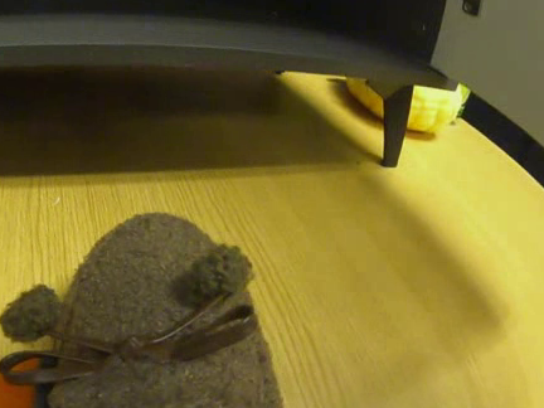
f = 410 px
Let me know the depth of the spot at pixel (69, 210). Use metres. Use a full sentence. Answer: The range from the camera to the spot at pixel (69, 210) is 0.25 metres.
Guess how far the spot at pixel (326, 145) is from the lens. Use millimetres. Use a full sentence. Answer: The camera sees the spot at pixel (326, 145) at a depth of 432 millimetres.
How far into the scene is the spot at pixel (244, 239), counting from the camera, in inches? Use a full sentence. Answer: In camera coordinates, the spot at pixel (244, 239) has a depth of 11 inches.
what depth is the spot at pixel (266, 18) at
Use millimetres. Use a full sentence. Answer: The z-distance from the camera to the spot at pixel (266, 18) is 347 millimetres.
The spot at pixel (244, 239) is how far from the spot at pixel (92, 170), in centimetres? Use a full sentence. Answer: In the real scene, the spot at pixel (92, 170) and the spot at pixel (244, 239) are separated by 13 centimetres, point to point.
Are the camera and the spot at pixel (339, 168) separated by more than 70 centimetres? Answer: No.
